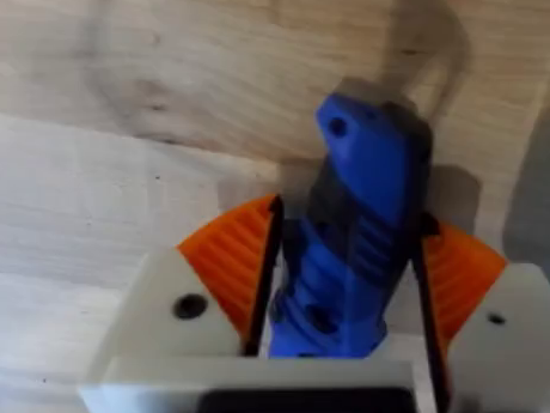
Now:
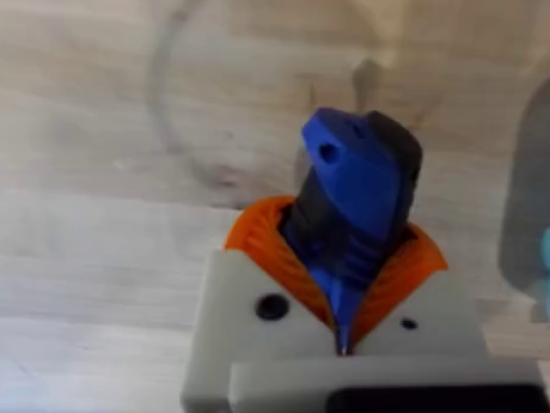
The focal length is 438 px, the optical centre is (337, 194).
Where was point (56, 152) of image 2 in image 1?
out of view
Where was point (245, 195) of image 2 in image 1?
[179, 125]
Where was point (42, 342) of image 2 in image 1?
out of view
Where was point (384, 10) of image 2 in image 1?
out of view
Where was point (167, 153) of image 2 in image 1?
[69, 56]
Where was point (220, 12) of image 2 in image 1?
out of view
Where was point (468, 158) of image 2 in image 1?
[481, 100]
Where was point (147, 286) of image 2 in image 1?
[55, 232]
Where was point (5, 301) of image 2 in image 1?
out of view
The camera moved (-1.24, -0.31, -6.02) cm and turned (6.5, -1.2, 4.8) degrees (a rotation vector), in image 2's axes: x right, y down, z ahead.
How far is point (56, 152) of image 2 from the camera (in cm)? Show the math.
Match in image 1: out of view, so can't triangulate
Estimated depth ≈ 23.6 cm
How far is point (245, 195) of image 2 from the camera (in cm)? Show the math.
Match in image 1: (179, 125)
Lens distortion: small
With the camera's turn undone = (179, 125) rotated by (-6.5, 1.2, -4.8) degrees = (188, 188)
Parallax in x = 188 − 245 = -57 px
Pixels from centre = 188 − 337 = -149 px
Depth = (focal length × move right − pixels from centre × move ahead) / parallax = (438 × (-1.24) − (-149) × (-6.02)) / (-57) = (-543.12 − 896.98) / (-57) = -1440.1 / (-57) = 25.3 cm
